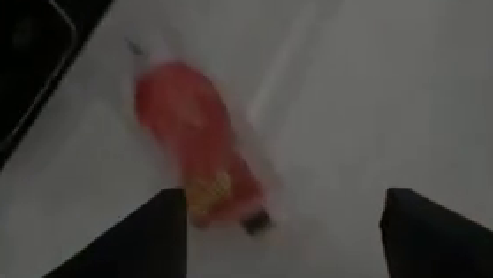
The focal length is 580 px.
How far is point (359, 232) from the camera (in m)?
0.158
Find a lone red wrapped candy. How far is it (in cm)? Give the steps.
Location: (195, 147)
Edge pixels: (156, 62), (235, 221)
Apparent span = √((235 − 156)² + (221 − 62)²) = 178 px
True span ≈ 5.0 cm
Distance = focal length × true span ÷ apparent span = 580 × 5.0 ÷ 178 = 16.3 cm
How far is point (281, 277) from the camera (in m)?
0.156
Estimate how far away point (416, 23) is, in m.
0.174
